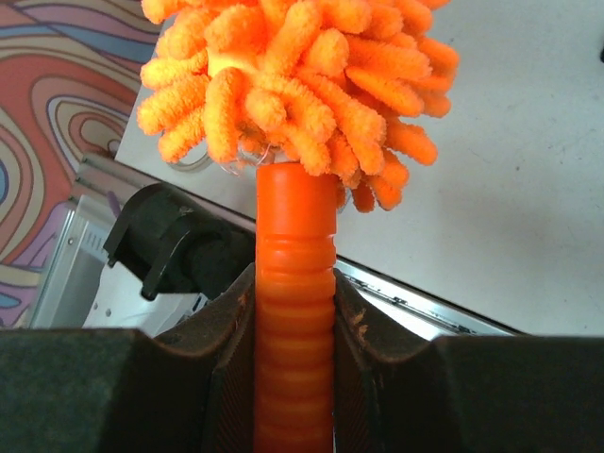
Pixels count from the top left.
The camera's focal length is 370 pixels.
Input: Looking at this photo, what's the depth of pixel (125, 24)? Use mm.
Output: 526
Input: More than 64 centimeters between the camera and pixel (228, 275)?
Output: No
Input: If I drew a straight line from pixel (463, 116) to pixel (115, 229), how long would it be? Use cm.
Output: 30.9
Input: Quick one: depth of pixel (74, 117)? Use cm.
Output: 51.2
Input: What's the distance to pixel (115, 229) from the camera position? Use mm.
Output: 289
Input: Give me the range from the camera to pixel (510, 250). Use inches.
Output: 12.0
